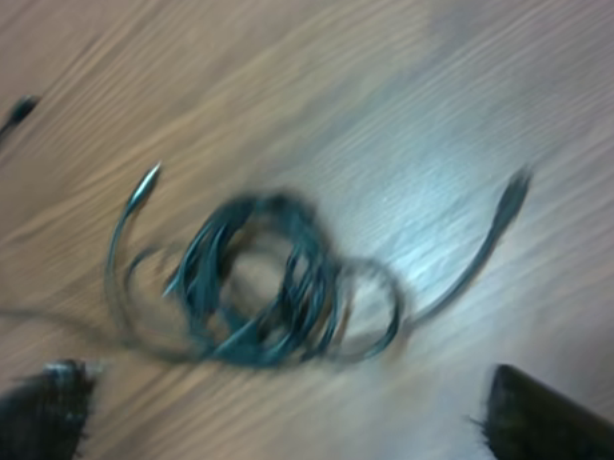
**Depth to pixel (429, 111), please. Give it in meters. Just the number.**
0.267

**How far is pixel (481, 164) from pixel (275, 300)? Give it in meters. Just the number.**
0.151

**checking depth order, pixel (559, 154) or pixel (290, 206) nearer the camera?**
pixel (559, 154)

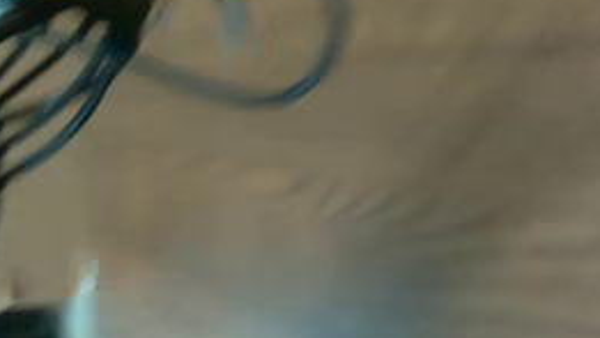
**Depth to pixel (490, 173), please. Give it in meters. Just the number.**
0.411

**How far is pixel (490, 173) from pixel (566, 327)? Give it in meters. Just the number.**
0.088

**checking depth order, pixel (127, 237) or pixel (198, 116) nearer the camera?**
pixel (198, 116)

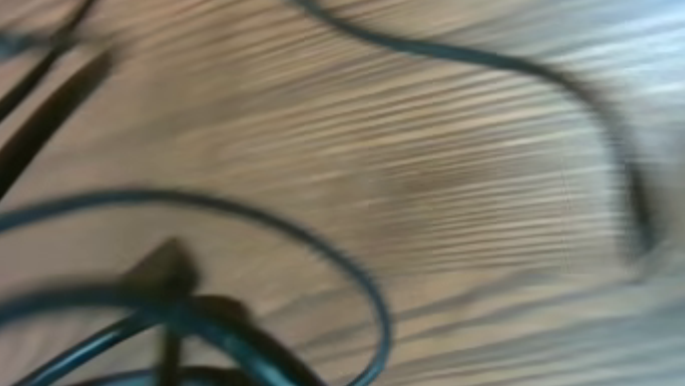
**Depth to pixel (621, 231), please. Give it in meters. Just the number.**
0.214

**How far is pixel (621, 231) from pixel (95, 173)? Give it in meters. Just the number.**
0.262

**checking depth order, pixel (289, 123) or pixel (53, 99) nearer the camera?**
pixel (289, 123)

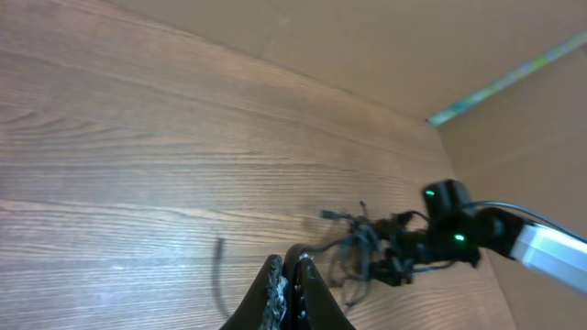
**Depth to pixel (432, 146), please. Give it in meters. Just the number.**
1.021

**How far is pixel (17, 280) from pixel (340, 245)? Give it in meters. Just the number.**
0.473

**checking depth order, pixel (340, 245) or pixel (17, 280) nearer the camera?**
pixel (17, 280)

